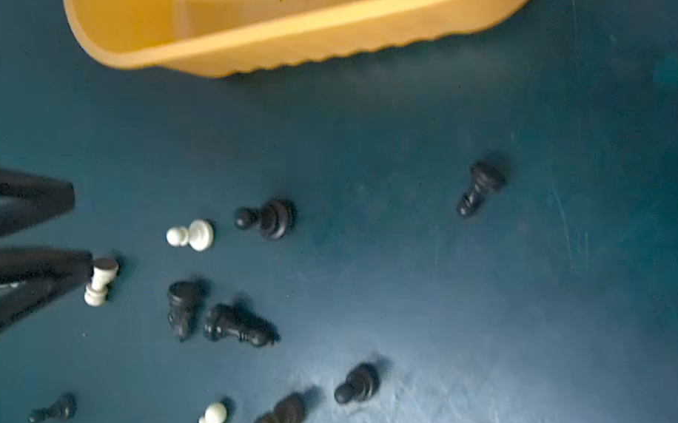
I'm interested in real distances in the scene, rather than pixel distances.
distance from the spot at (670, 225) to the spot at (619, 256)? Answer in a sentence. The Euclidean distance from the spot at (670, 225) to the spot at (619, 256) measures 22 millimetres.
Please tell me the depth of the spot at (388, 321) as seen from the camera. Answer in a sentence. The photo places the spot at (388, 321) at a depth of 246 millimetres.
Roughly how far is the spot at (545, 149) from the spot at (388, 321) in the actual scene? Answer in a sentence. In the real scene, the spot at (545, 149) and the spot at (388, 321) are separated by 107 millimetres, point to point.
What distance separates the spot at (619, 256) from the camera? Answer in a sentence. The depth of the spot at (619, 256) is 197 millimetres.
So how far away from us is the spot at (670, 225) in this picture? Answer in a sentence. The spot at (670, 225) has a depth from the camera of 188 millimetres.
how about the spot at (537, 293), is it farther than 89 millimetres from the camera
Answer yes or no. Yes.
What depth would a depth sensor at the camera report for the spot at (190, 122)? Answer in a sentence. The spot at (190, 122) appears at a camera distance of 317 millimetres.
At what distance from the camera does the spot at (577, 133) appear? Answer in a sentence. The spot at (577, 133) is at a depth of 207 millimetres.
